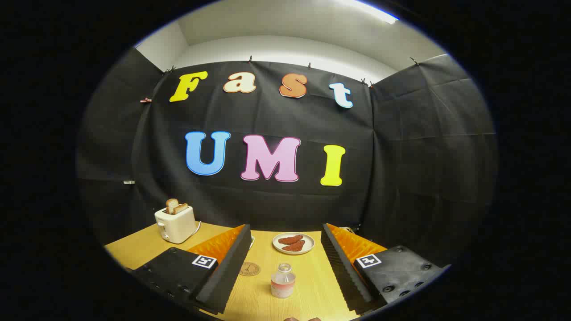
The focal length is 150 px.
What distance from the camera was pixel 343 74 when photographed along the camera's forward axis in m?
1.00

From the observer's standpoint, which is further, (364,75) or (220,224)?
(364,75)

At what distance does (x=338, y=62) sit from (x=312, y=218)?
160.1cm

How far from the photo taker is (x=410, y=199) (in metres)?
0.61

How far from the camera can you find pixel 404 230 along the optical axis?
566mm

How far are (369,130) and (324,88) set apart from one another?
0.49 m

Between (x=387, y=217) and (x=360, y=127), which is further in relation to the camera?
(x=360, y=127)

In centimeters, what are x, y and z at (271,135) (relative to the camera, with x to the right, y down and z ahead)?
(-10.3, -20.9, 83.8)

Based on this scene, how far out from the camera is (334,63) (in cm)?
100.9

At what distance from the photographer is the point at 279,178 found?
83.5cm

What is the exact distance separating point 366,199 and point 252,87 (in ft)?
3.94

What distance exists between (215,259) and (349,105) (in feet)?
3.83

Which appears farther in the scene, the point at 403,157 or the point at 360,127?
the point at 360,127

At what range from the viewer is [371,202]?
2.896 feet

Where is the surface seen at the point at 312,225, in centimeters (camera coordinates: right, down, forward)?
(15.3, 43.5, 85.8)

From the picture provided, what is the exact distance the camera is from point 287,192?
83.9 cm

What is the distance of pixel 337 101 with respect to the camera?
0.93 metres
